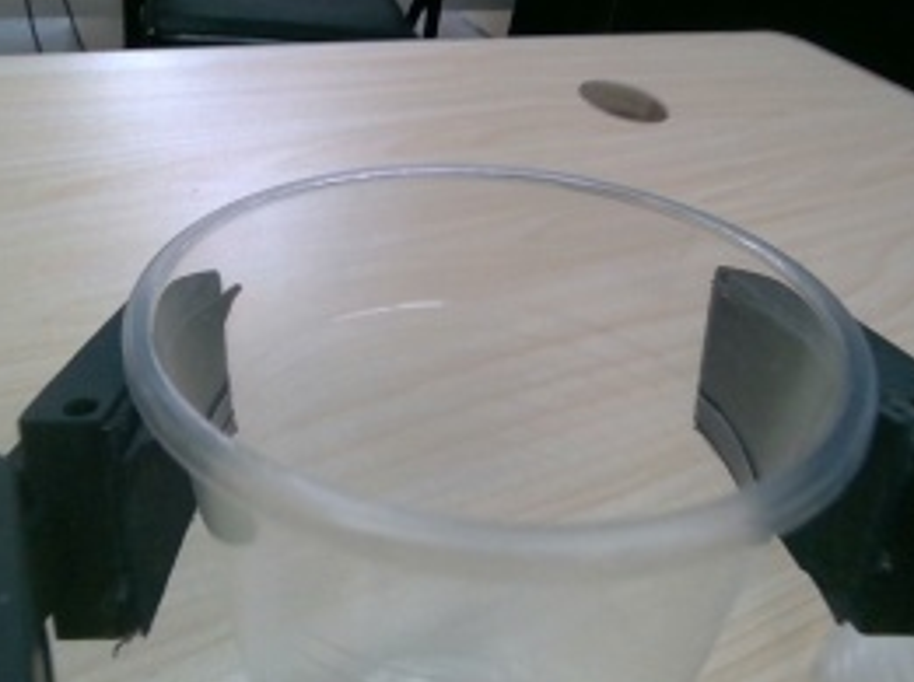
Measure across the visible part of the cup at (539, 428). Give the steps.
Real size ~ 6.5 cm
Edge pixels: (148, 428), (870, 428)
Size in pixels = 870 - 148 = 722 px
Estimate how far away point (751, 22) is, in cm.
115.0
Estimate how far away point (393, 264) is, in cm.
13.8
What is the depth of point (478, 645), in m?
0.063
